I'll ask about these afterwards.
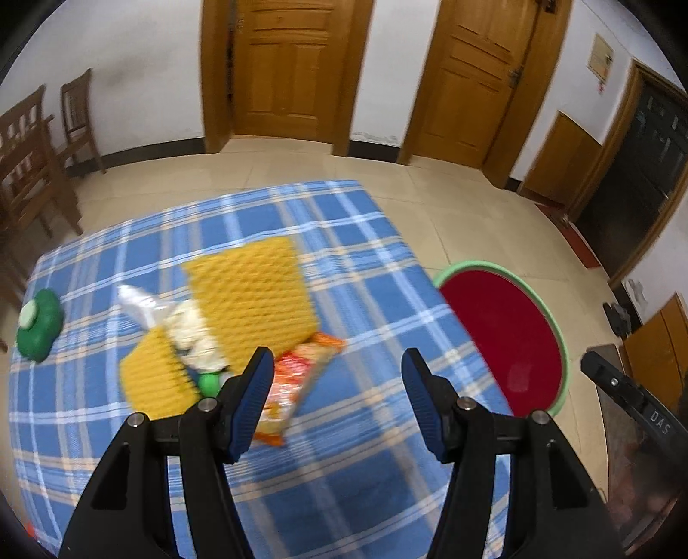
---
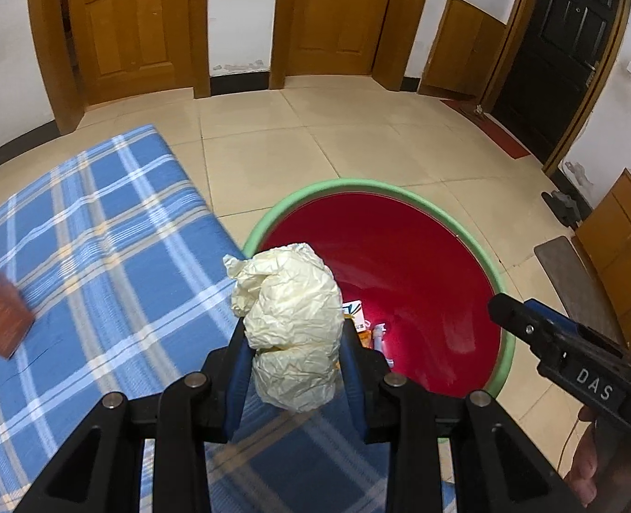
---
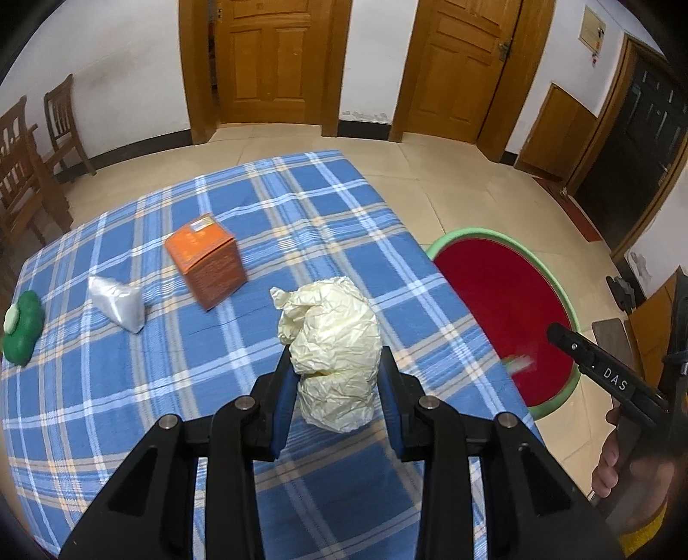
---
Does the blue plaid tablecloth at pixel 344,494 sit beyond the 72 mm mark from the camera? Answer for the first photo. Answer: Yes.
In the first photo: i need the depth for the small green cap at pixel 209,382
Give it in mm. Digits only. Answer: 164
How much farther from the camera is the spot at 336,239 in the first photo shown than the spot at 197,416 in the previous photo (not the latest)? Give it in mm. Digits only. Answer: 235
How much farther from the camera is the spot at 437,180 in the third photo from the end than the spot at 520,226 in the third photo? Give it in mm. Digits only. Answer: 374
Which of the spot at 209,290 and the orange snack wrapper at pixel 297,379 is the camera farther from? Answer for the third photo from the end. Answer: orange snack wrapper at pixel 297,379
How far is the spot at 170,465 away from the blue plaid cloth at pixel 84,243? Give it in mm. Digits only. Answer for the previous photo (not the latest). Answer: 202
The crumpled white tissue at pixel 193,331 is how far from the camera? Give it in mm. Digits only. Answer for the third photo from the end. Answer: 165
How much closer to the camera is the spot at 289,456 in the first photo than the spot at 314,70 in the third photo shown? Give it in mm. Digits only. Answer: 1139
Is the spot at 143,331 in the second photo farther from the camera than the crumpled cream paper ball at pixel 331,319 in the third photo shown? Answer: Yes.
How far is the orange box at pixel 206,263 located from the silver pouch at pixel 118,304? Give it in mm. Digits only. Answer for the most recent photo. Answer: 89
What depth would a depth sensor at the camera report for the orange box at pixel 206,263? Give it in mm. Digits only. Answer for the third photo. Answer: 160
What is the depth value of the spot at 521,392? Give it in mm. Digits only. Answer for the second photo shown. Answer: 641
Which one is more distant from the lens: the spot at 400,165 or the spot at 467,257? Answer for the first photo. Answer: spot at 400,165
